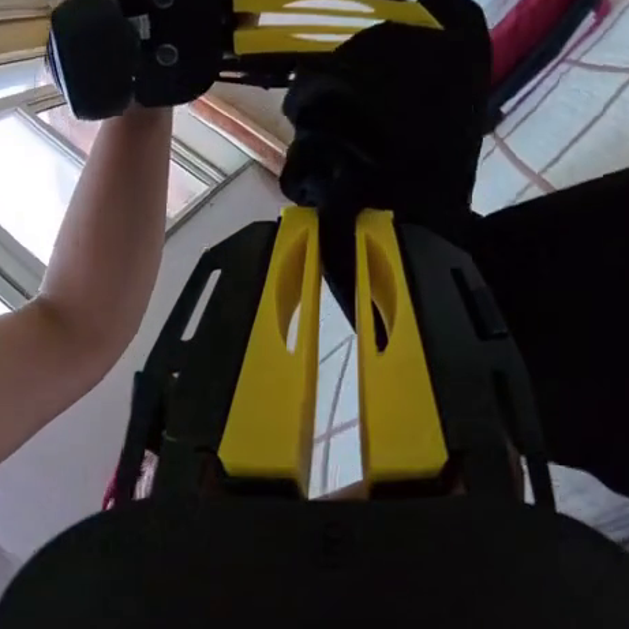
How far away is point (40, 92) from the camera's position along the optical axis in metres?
1.624

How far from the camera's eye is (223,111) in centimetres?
192.3

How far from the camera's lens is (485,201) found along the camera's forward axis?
45.7cm

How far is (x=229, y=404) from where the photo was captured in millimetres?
73

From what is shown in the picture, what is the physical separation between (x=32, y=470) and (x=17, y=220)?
98.7 cm

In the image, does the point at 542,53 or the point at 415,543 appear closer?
the point at 415,543

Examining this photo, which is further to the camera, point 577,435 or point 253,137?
point 253,137

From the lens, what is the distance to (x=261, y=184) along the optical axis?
206.4 cm

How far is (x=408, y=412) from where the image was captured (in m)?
0.070

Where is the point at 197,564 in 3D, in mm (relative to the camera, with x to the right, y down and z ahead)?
(-17, 36, 48)

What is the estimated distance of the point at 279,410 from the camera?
7.2 centimetres

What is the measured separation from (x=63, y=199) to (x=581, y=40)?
185.6cm

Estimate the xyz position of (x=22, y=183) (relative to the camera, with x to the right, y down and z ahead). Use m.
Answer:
(-1.285, -0.517, 1.325)

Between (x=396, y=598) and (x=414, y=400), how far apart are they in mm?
36

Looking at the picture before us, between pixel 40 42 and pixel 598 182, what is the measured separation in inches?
121.55

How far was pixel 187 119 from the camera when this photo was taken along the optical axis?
2.072 metres

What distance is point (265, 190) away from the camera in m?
2.060

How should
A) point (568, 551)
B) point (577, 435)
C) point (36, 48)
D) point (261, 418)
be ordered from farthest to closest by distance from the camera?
1. point (36, 48)
2. point (577, 435)
3. point (261, 418)
4. point (568, 551)

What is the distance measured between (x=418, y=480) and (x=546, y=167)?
43.4cm

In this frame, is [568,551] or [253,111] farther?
[253,111]

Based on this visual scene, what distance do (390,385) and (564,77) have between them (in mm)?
617

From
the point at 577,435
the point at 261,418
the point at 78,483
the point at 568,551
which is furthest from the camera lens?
the point at 78,483

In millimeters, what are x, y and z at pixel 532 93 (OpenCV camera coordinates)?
(360, -356, 493)
